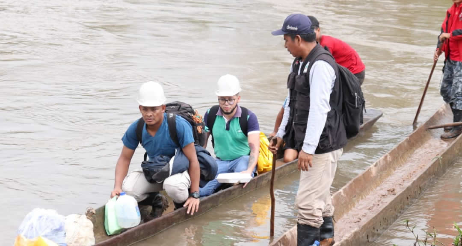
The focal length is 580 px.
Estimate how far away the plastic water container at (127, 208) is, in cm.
541.0
